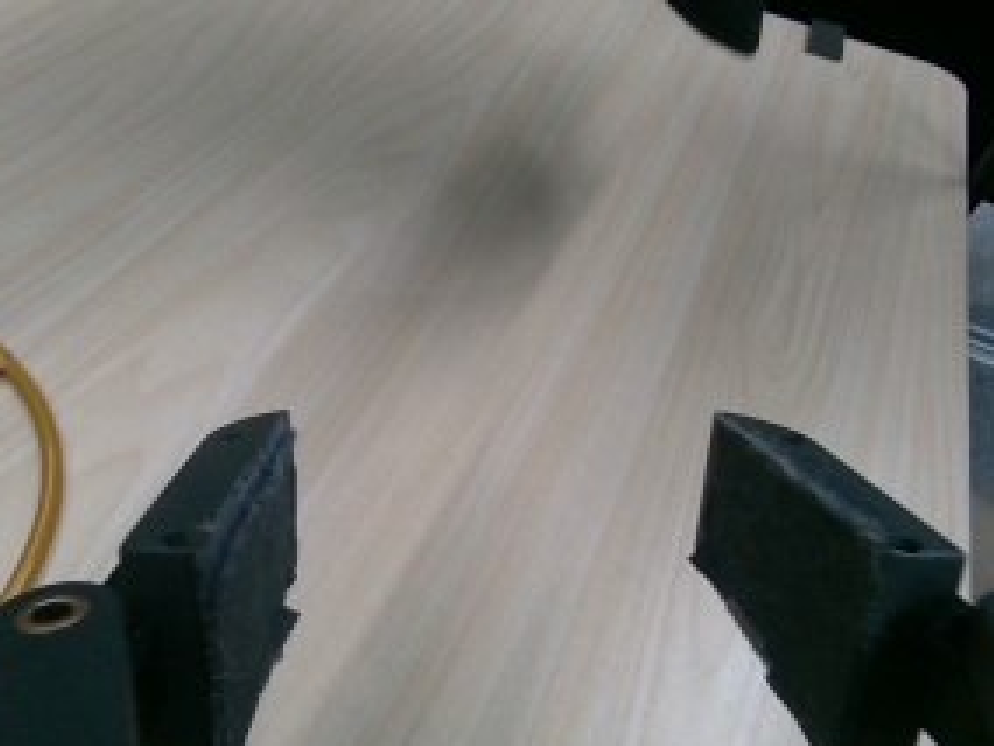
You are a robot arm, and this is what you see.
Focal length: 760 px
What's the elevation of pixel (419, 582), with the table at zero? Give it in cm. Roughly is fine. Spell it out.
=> zero centimetres
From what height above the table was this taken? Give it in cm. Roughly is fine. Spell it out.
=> nineteen centimetres
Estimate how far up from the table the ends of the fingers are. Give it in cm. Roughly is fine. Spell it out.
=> ten centimetres
